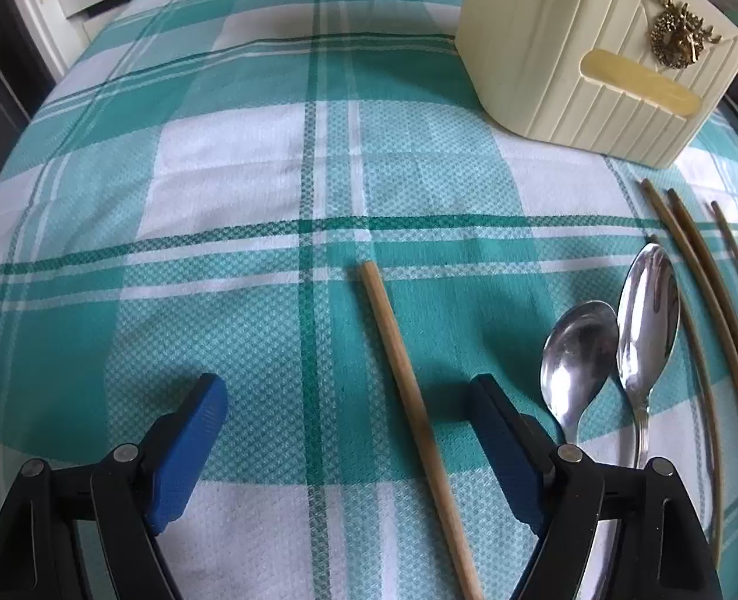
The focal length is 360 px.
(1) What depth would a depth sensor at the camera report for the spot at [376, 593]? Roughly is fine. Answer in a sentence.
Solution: The camera is 0.09 metres from the spot at [376, 593].
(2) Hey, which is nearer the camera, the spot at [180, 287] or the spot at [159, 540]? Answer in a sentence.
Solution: Pretty sure it's the spot at [159, 540].
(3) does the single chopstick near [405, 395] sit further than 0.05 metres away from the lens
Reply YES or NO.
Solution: YES
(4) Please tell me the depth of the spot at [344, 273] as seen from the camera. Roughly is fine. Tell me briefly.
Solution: About 0.13 metres.
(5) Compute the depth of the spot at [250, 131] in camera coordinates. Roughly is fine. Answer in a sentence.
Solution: The camera is 0.16 metres from the spot at [250, 131].
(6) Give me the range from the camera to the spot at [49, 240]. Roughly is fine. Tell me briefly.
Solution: Approximately 0.13 metres.
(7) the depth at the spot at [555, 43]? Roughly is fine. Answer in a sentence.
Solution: I'd say 0.11 metres.
